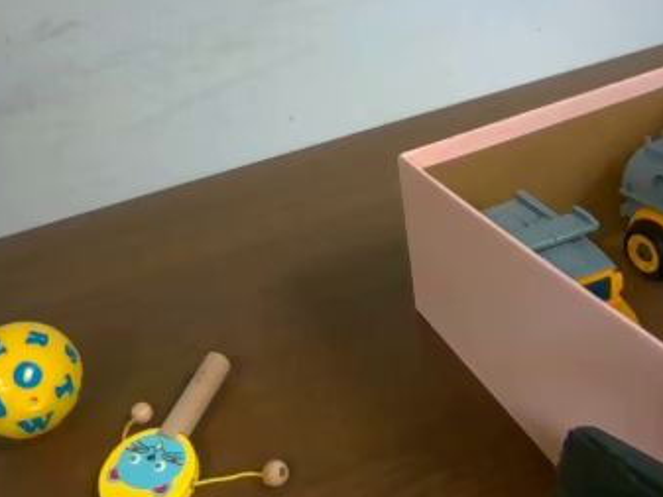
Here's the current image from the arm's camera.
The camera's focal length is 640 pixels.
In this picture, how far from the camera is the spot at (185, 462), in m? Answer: Roughly 0.31 m
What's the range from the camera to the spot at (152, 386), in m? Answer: Roughly 0.37 m
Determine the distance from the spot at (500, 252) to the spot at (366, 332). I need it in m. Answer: Roughly 0.13 m
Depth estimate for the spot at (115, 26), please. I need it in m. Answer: Roughly 0.53 m
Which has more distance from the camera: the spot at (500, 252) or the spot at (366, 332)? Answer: The spot at (366, 332)
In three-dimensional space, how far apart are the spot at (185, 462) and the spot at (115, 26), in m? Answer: Roughly 0.39 m
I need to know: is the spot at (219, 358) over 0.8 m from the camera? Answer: No
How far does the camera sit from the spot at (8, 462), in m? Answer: Roughly 0.33 m
